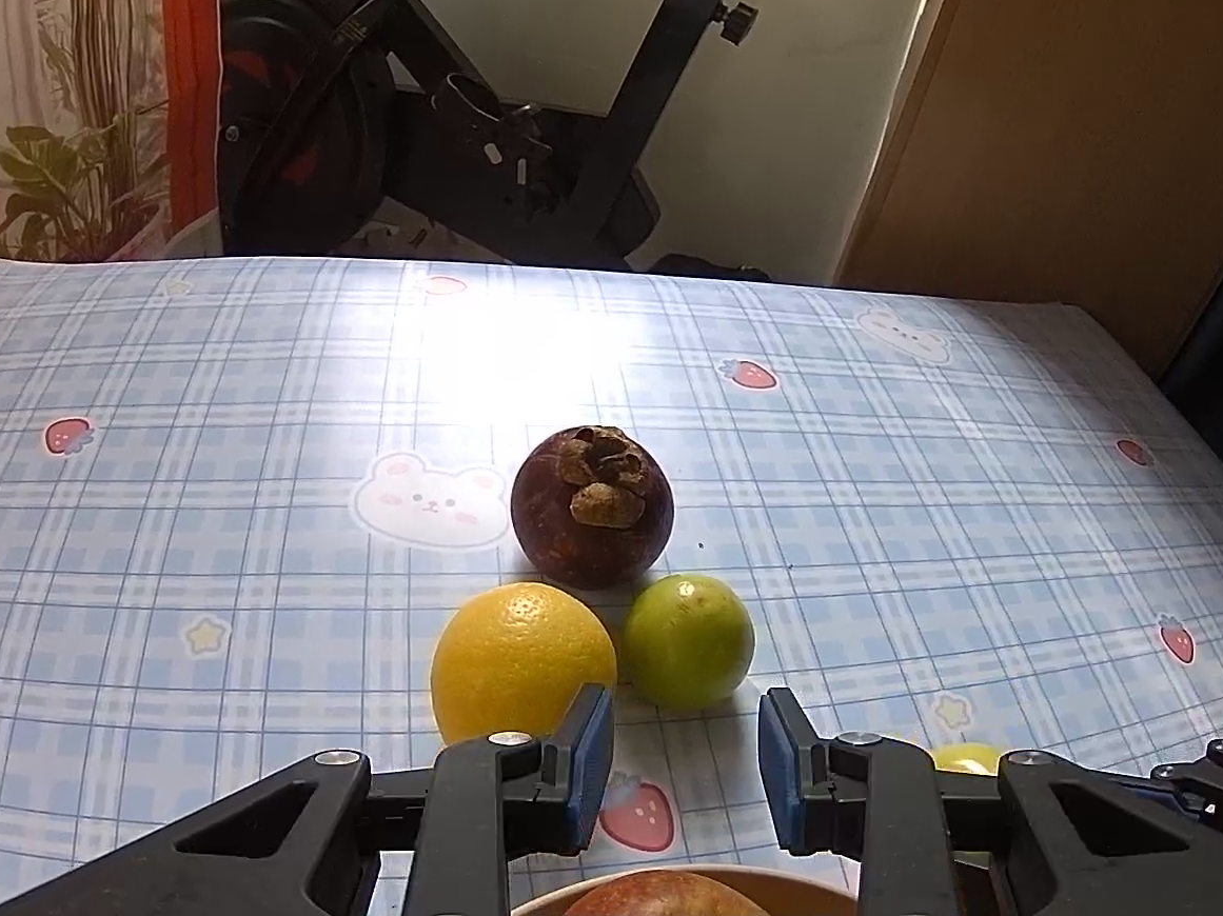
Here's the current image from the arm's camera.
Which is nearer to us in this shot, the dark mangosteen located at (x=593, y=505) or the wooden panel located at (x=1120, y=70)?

That would be the dark mangosteen.

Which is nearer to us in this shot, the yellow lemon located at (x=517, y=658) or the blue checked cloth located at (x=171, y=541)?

That would be the yellow lemon.

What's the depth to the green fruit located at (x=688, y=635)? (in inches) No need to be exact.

Estimated at 10 inches.

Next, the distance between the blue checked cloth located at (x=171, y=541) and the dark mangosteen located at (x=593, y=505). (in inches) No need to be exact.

Looks like 7 inches.

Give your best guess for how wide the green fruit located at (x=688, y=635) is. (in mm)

44 millimetres or so.

